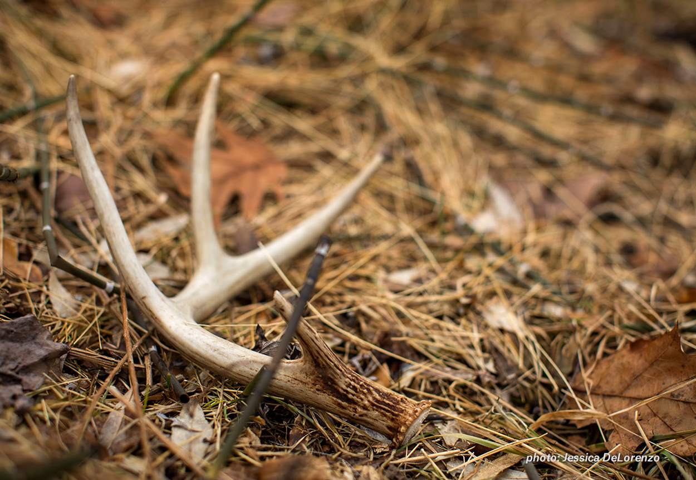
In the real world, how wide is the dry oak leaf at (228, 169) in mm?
82 millimetres

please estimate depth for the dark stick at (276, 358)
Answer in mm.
320 millimetres

